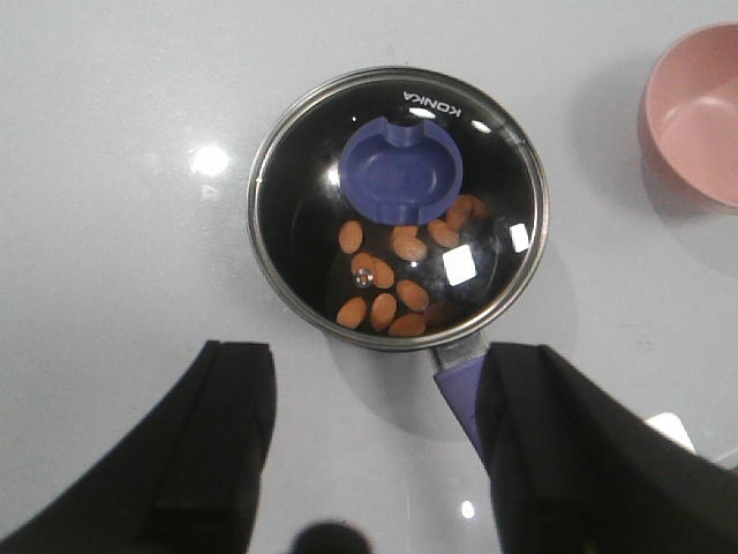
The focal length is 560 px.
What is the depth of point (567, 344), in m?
0.386
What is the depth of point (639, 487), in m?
0.073
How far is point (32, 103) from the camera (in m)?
0.444
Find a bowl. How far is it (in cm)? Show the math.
Position in the image: (687, 127)
Edge pixels: (688, 35), (688, 194)
Size in pixels = 194 − 35 = 159 px
Actual size ≈ 10.9 cm
Depth = focal length × actual size / size in pixels = 560 × 10.9 / 159 = 38.4 cm
